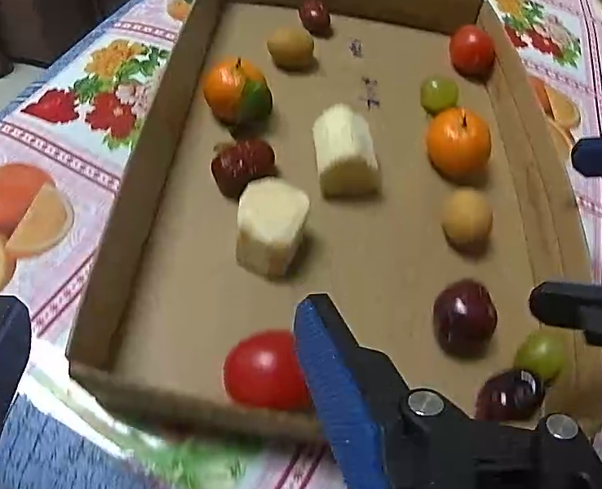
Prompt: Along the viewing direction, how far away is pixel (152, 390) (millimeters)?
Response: 148 mm

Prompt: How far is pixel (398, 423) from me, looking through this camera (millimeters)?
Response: 82 mm

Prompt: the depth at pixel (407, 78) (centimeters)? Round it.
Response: 31 cm

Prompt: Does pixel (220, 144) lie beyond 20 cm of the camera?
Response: yes

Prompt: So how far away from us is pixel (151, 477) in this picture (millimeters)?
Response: 168 mm

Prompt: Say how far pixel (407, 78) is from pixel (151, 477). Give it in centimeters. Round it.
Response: 27 cm

